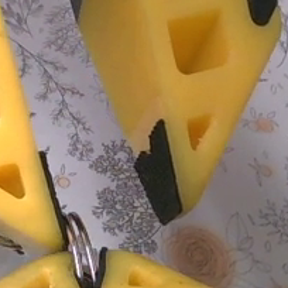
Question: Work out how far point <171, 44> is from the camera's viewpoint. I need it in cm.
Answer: The distance from the camera to point <171, 44> is 9.9 cm.

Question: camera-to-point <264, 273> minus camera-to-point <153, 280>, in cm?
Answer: Compared with point <153, 280>, point <264, 273> is farther from the lens by 26.0 cm.

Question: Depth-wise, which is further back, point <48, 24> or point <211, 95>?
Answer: Looking at point <48, 24> and point <211, 95>, the one further back is point <48, 24>.

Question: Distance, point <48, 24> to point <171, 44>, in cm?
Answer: From point <48, 24> to point <171, 44> it is 34.5 cm.

